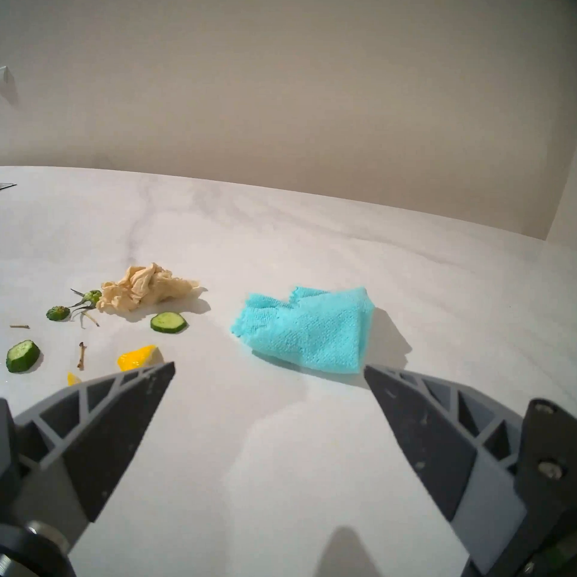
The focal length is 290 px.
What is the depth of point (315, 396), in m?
0.205
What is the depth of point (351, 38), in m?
0.716
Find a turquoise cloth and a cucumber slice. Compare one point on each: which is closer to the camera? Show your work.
Turquoise cloth: pixel (319, 329), depth ≈ 22.8 cm
Cucumber slice: pixel (167, 321), depth ≈ 25.6 cm
Comparison: 22.8 < 25.6
Answer: turquoise cloth
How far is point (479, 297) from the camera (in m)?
0.364
